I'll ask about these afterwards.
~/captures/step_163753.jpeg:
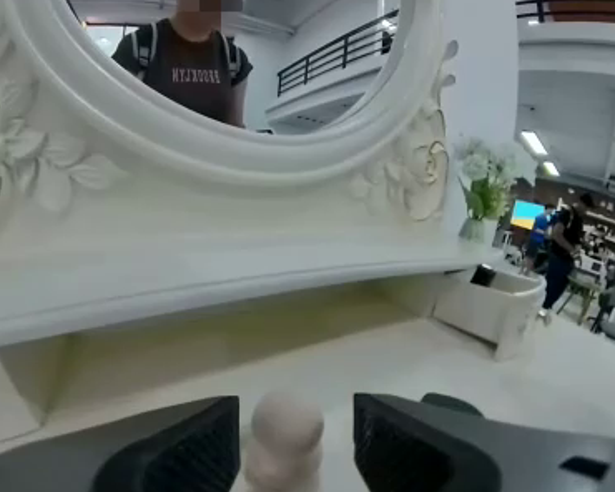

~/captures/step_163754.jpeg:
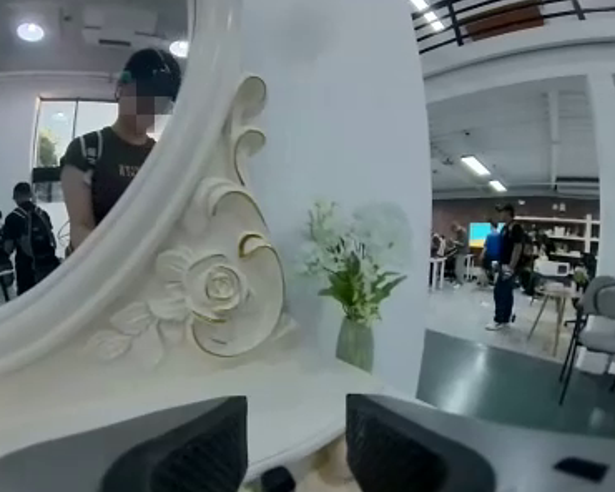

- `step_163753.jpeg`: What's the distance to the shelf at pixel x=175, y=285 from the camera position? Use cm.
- 11.6 centimetres
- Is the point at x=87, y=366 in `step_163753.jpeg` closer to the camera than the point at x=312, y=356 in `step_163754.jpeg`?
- Yes
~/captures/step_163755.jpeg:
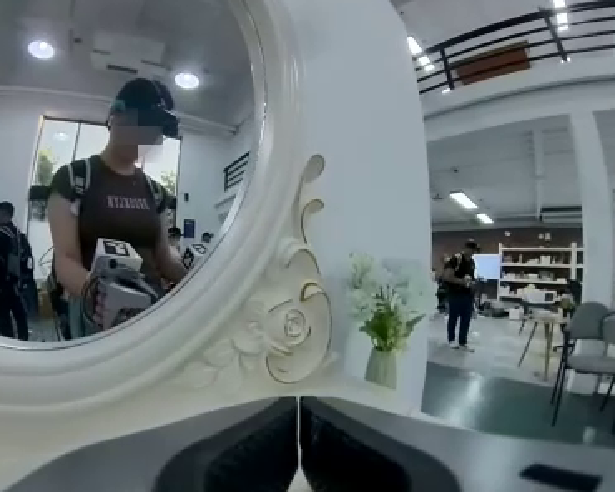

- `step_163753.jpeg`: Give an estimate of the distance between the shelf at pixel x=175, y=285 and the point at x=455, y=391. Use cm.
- 23.2 centimetres
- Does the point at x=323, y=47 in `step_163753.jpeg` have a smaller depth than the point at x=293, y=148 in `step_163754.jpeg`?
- No
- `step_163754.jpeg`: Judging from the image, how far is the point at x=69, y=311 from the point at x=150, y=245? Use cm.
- 8.8 centimetres
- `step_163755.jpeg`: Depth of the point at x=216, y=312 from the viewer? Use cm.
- 22.9 centimetres
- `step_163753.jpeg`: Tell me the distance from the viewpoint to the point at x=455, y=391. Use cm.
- 17.9 centimetres
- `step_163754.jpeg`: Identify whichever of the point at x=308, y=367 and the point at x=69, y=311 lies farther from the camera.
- The point at x=308, y=367
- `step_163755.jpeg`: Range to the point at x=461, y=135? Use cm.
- 237.5 centimetres
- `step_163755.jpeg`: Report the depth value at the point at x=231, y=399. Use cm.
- 24.3 centimetres
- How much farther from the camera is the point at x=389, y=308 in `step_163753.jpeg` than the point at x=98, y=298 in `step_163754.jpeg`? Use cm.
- 15.1 centimetres
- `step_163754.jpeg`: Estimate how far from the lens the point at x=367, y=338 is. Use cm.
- 32.2 centimetres
